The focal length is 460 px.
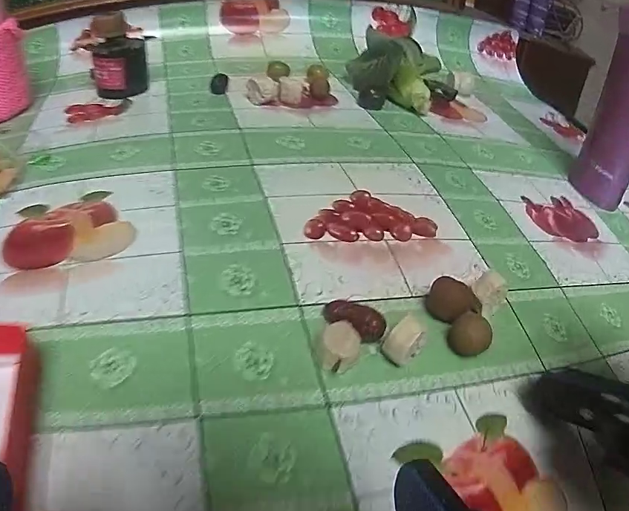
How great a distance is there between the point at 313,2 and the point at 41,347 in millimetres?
545

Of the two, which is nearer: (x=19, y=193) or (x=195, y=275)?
(x=195, y=275)

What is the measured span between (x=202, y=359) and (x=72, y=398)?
63 millimetres

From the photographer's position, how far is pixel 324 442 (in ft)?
0.594

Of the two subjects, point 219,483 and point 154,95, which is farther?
point 154,95

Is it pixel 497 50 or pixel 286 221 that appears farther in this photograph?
pixel 497 50

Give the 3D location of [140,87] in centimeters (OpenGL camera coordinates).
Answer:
(-16.7, 17.8, -42.5)

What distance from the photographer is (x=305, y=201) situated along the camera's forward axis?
30.7cm

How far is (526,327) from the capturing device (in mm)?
256

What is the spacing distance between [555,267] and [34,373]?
13.27 inches

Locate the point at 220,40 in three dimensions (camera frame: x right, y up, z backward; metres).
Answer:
(-0.103, 0.279, -0.535)

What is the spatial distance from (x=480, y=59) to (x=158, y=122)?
1.669 ft

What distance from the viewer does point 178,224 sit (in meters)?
0.274

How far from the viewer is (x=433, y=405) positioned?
0.204 m

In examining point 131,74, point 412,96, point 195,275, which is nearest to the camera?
point 195,275

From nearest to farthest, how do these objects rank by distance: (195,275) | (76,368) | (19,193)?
(76,368) < (195,275) < (19,193)

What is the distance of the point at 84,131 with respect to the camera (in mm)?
359

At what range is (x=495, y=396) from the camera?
21.4 cm

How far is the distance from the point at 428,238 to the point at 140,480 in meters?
0.228

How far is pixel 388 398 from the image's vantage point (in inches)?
8.00

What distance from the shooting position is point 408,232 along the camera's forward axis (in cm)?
30.0

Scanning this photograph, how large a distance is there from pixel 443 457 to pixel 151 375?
138 millimetres

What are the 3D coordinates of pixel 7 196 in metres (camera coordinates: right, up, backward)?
(-0.220, 0.052, -0.281)
